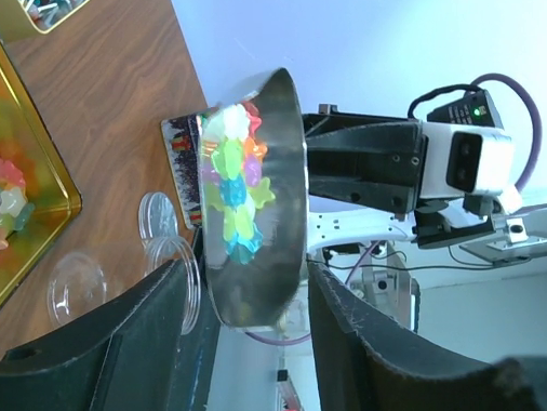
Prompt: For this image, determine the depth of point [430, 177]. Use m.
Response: Roughly 0.321 metres.

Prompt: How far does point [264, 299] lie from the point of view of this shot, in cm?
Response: Looks like 14.9 centimetres.

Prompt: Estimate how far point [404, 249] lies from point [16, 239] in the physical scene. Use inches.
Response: 35.4 inches or so.

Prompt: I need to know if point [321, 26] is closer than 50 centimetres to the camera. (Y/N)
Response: N

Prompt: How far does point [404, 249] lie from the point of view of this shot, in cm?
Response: Point [404, 249] sits about 103.4 centimetres away.

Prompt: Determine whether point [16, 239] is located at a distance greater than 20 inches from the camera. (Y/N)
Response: N

